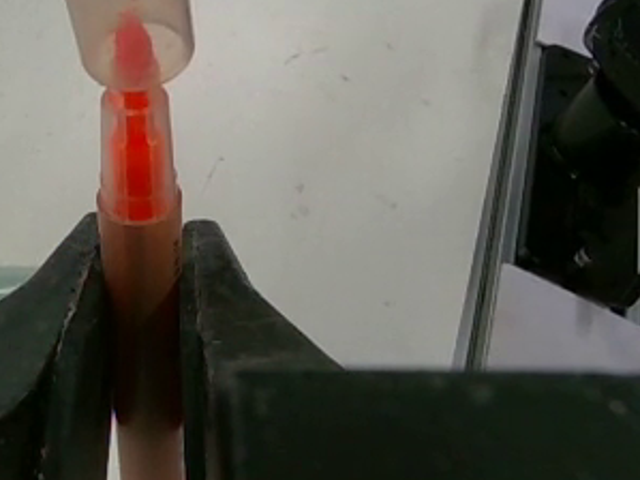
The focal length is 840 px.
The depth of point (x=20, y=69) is 465 mm.
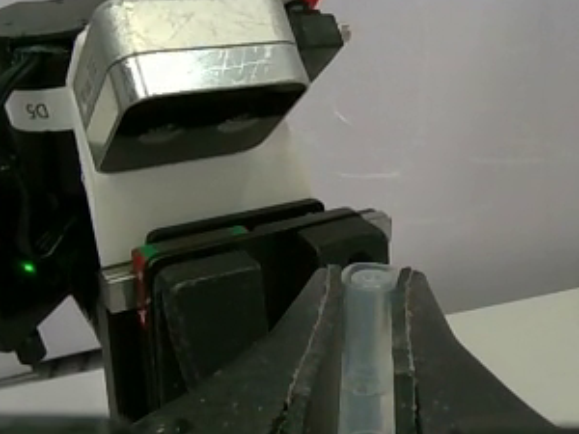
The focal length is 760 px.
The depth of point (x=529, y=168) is 720 mm.
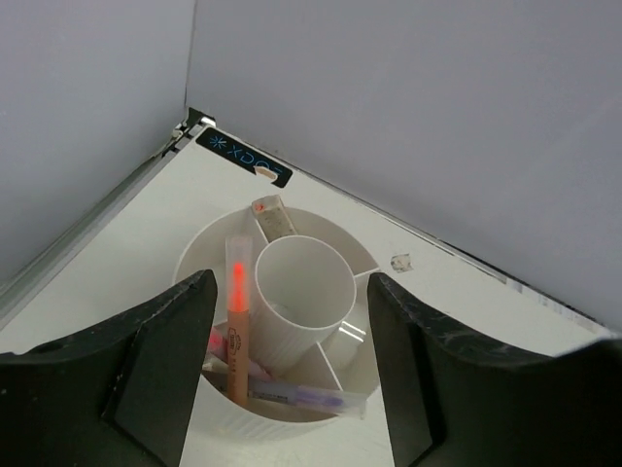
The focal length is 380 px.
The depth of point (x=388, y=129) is 405 mm.
